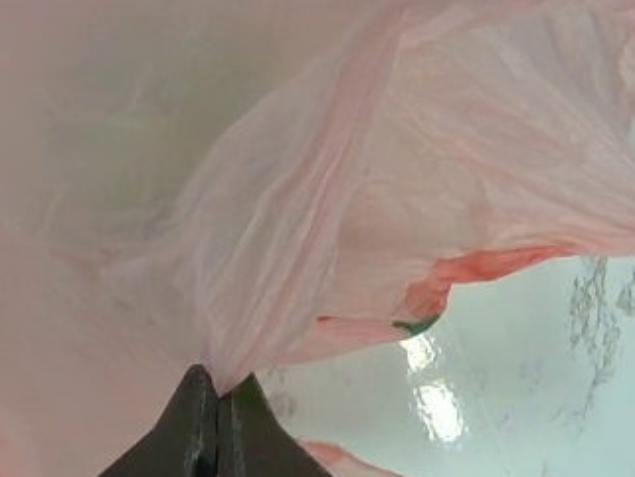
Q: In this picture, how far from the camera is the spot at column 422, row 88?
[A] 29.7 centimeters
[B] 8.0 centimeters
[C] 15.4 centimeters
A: [A]
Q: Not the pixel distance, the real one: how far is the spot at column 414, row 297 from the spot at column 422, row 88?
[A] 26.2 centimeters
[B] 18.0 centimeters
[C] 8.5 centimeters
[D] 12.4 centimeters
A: [C]
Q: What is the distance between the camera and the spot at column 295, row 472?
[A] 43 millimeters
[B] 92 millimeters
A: [B]
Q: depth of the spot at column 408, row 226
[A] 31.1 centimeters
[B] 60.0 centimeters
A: [A]
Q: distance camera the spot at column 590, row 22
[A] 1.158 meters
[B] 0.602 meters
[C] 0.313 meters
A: [C]
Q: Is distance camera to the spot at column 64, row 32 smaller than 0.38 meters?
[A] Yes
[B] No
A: [A]
